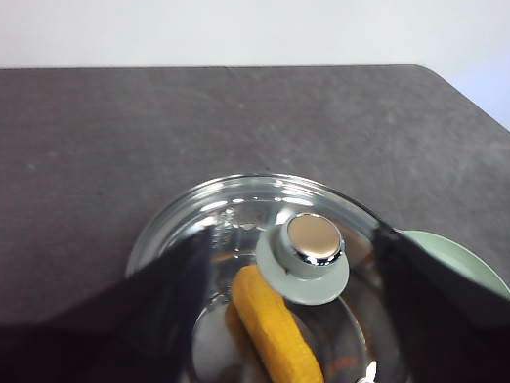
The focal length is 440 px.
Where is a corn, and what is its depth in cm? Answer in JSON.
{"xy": [273, 330], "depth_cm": 32.7}
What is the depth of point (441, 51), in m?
1.106
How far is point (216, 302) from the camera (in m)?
0.422
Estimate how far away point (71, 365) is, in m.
0.064
